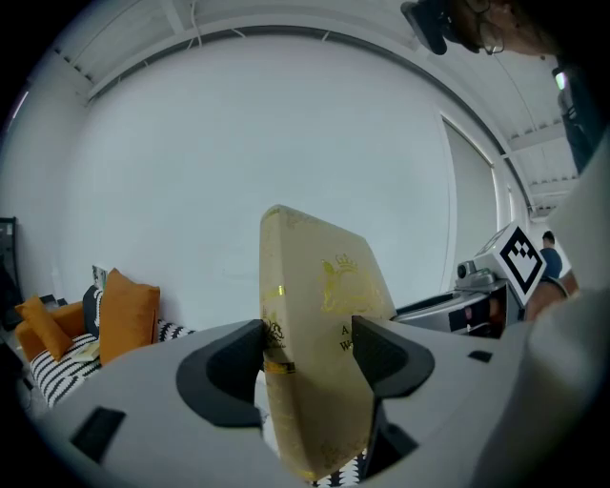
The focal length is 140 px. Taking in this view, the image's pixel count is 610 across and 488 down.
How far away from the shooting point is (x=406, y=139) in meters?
0.56

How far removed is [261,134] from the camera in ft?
1.59

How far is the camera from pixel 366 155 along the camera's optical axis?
1.761 ft

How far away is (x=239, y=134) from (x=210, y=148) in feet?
0.44

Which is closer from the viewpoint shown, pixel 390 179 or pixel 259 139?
pixel 259 139

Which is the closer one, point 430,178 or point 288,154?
point 288,154

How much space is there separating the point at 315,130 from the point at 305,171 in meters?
0.21

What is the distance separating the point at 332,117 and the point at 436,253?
2.745ft

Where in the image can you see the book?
[319,324]

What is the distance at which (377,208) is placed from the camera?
21.64 inches

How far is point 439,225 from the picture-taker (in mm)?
598

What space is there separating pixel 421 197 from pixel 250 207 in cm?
78.2

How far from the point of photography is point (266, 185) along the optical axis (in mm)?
496

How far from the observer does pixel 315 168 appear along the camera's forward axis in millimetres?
515

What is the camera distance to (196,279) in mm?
478

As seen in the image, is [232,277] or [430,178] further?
[430,178]

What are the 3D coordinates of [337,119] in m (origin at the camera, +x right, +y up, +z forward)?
(0.141, 0.569, 0.517)

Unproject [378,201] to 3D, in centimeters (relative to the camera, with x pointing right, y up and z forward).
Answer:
(30.2, 18.4, 54.9)
